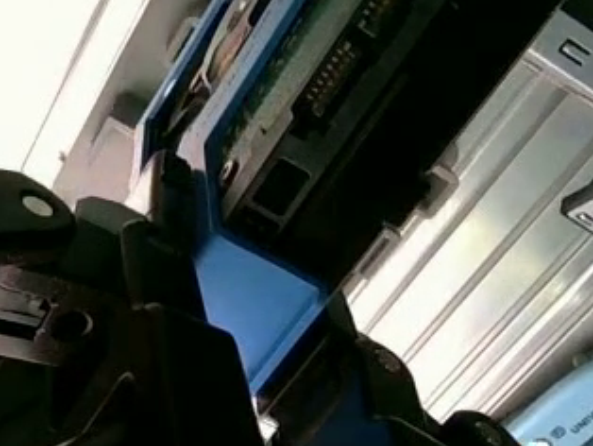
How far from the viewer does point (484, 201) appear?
0.507 metres

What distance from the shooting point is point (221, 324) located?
131 mm

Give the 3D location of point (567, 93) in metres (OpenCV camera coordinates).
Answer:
(0.158, -0.076, 0.483)

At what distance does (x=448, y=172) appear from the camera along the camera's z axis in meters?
0.449

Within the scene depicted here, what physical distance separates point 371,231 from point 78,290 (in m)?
0.053

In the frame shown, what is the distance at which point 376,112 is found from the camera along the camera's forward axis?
12.6cm

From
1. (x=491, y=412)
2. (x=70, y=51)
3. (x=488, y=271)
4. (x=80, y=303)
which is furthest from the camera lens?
(x=491, y=412)

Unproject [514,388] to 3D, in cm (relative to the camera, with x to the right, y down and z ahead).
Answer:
(15.9, 12.3, 57.4)

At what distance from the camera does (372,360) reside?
0.129 m

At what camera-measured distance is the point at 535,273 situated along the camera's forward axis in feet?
1.754

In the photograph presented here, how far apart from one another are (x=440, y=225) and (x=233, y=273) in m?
0.397

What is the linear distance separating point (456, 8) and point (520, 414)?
48.3 centimetres

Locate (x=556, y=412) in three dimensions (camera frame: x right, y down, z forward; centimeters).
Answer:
(17.7, 13.2, 54.1)

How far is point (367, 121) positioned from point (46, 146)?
14.61 inches

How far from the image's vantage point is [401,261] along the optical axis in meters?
0.519

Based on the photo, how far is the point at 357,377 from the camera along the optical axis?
124 millimetres

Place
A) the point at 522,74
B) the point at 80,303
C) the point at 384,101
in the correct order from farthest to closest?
1. the point at 522,74
2. the point at 384,101
3. the point at 80,303

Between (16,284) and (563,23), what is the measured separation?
0.238m

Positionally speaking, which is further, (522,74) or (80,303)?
(522,74)

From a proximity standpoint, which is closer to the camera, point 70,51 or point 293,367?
point 293,367

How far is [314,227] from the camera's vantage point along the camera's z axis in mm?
131

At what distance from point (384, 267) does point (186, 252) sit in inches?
16.11

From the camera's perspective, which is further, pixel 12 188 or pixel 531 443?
pixel 531 443
